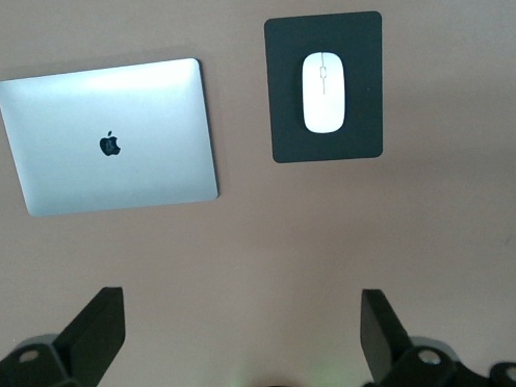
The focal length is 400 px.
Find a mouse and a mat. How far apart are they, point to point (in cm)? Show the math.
Mouse: at (323, 93), depth ≈ 56.2 cm
Mat: at (284, 127), depth ≈ 60.0 cm
Gap in the image plane ≈ 6.9 cm
Depth gap = 60.0 − 56.2 = 3.8 cm
Total distance = √(gap in the image plane² + depth gap²) = √(6.9² + 3.8²) = 7.9 cm
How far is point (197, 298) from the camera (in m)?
0.670
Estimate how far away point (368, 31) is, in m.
0.565
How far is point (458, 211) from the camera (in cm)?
62.4
